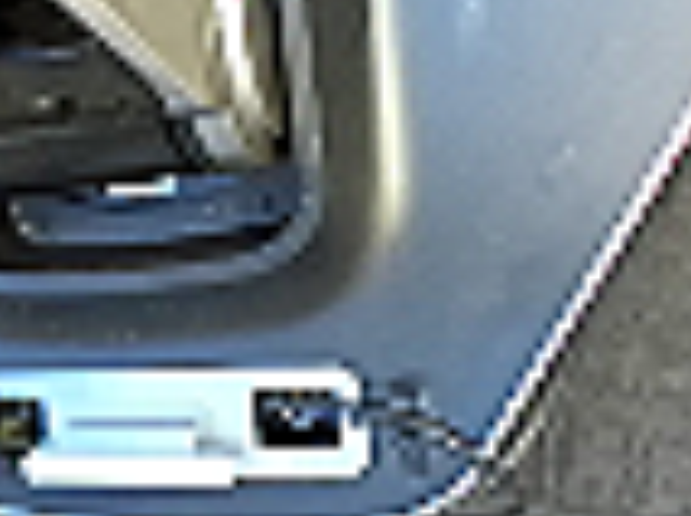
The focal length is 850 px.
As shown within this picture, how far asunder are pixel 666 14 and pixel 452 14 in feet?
0.265

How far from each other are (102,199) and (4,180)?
0.093 metres

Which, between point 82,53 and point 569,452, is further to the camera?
point 569,452

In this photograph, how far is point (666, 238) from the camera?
68.8cm

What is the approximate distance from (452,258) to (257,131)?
10.4 cm

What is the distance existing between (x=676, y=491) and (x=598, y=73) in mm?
451

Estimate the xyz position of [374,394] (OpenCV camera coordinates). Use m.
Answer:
(0.012, 0.064, 0.407)

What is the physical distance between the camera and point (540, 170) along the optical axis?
39.0 centimetres

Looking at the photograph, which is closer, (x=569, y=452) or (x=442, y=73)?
(x=442, y=73)

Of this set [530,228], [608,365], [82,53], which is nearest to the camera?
[82,53]

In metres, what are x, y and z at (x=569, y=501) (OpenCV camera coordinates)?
(0.175, 0.198, 0.741)

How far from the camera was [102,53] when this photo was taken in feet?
0.906

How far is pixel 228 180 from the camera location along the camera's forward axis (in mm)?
451

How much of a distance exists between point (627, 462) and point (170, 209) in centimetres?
45.0

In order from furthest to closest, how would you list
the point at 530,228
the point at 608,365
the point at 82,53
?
the point at 608,365
the point at 530,228
the point at 82,53

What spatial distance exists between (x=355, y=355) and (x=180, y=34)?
17.5cm

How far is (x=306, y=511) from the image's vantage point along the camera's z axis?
1.362 feet

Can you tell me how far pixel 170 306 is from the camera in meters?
0.419

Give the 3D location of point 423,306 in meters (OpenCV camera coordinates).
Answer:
(0.033, 0.022, 0.401)

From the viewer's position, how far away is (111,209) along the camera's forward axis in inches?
18.27

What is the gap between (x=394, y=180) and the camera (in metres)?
0.399

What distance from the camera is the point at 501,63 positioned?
39.0cm
